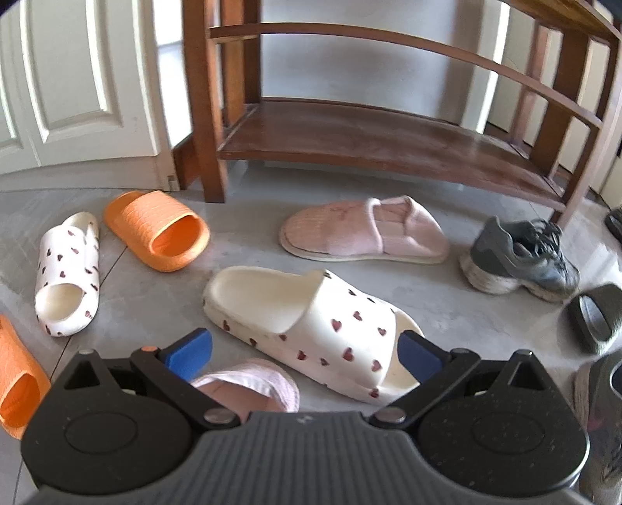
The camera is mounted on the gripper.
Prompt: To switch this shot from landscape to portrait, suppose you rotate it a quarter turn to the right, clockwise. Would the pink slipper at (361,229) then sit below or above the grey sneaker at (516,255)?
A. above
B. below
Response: A

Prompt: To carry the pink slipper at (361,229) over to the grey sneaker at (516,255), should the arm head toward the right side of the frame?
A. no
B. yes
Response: B

